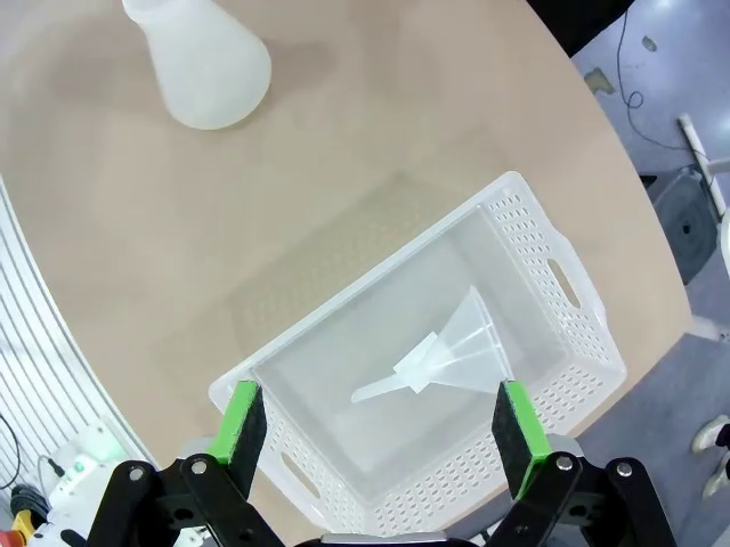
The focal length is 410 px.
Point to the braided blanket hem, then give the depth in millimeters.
not visible
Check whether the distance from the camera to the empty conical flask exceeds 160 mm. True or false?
true
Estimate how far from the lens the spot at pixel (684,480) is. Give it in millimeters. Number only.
1454
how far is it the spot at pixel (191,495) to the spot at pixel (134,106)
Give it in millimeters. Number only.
382
